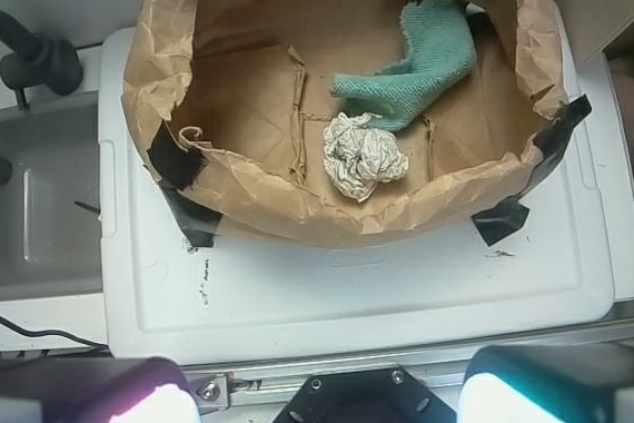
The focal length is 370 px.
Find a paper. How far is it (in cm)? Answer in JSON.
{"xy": [360, 157], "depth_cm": 27.1}
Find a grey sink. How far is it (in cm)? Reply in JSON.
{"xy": [31, 203], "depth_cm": 36.6}
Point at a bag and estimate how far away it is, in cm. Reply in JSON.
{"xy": [265, 196], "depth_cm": 16.9}
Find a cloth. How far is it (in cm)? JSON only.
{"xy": [422, 57], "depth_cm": 28.0}
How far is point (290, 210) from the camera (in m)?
0.168
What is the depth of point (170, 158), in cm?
17.5
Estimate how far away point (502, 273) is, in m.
0.284
